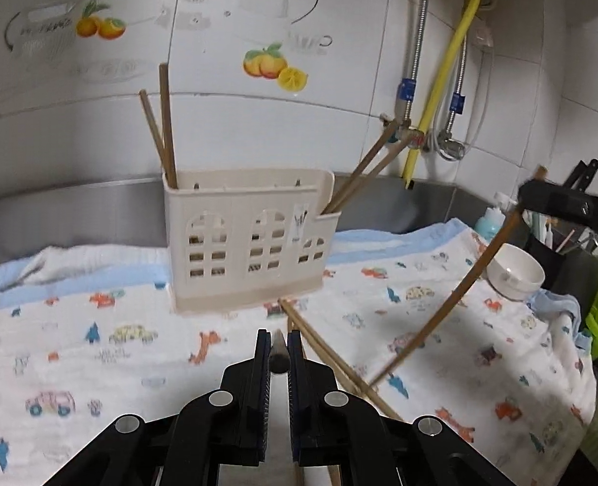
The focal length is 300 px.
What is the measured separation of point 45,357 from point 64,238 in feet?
0.557

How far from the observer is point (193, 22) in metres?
0.291

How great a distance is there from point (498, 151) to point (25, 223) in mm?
875

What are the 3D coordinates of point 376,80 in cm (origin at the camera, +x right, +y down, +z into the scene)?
(13.4, -27.8, 45.4)

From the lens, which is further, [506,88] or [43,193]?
[506,88]

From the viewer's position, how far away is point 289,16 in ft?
1.118

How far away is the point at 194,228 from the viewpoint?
26.6 cm

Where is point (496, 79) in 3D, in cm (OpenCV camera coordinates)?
(46.2, -38.5, 51.7)

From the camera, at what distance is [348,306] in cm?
36.9

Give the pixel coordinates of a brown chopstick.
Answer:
(279, 355)

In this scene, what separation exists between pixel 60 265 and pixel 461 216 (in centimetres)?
78.4

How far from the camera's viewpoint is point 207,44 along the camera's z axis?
0.316 meters

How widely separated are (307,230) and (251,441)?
0.902 feet

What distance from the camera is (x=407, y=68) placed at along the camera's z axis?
18.45 inches

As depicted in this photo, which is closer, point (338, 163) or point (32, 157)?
point (32, 157)

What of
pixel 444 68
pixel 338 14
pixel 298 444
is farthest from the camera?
pixel 444 68

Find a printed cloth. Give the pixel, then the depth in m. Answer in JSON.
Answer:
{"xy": [47, 363], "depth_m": 0.197}

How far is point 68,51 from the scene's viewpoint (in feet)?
0.751

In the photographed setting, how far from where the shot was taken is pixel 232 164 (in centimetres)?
41.8
